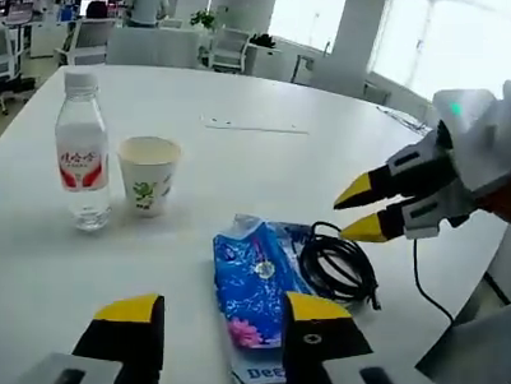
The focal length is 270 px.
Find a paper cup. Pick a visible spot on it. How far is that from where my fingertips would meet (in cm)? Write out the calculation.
Where the fingertips would meet: pixel (218, 283), depth ≈ 12.4 cm
Paper cup: pixel (143, 188), depth ≈ 29.1 cm
Ahead = object depth - fingertip depth = 29.1 - 12.4 = 16.7 cm
Right of the fingertips ≈ -8.7 cm
Down from the fingertips ≈ -4.1 cm
Straight-line distance = √(ahead² + right² + down²) = √(16.7² + (-8.7)² + (-4.1)²) = 19.3 cm
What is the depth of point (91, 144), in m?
0.23
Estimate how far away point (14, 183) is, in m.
0.30
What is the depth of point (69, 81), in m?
0.20
